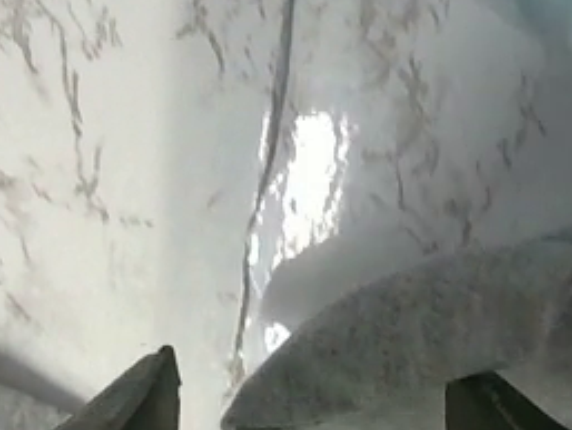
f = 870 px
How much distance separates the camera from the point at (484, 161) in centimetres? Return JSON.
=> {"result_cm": 15.0}
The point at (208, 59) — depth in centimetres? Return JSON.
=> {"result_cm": 16.5}
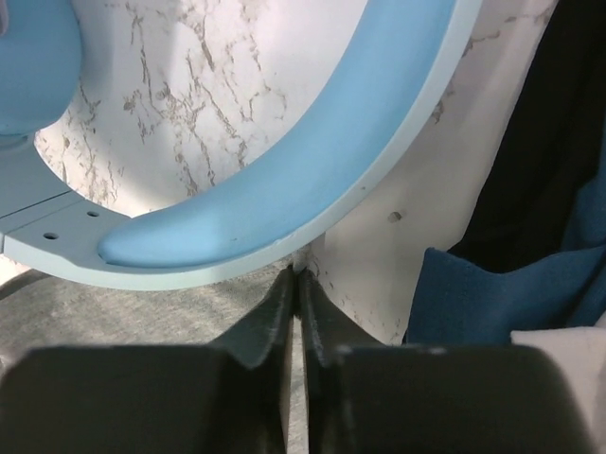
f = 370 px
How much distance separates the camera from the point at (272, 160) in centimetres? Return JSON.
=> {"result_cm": 10.9}
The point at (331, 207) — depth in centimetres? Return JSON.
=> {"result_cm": 10.0}
